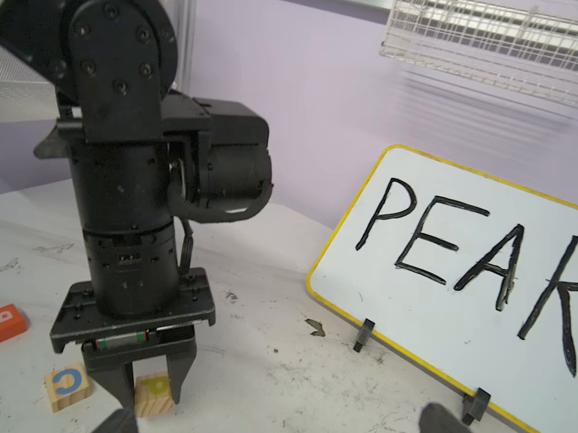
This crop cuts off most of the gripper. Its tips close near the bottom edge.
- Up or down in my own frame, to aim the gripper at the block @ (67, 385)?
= down
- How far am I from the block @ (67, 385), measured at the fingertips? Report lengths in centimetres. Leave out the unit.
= 27.5
